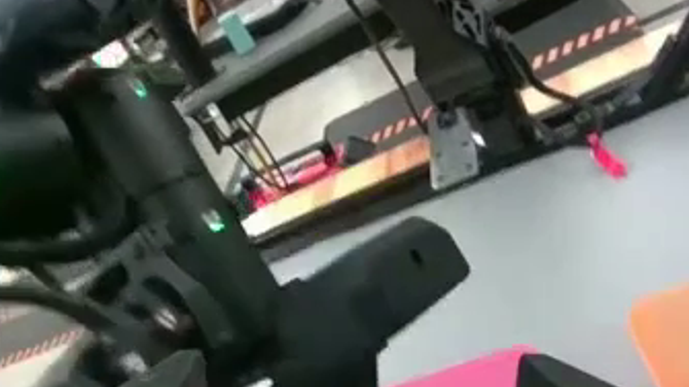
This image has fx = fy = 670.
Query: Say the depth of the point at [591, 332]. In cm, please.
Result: 46 centimeters
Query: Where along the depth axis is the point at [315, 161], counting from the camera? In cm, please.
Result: 219 centimeters
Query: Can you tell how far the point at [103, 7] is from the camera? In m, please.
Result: 0.22 meters
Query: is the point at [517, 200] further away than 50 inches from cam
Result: No
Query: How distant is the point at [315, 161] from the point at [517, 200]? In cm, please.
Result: 159 centimeters
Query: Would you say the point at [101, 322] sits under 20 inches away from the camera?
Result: Yes
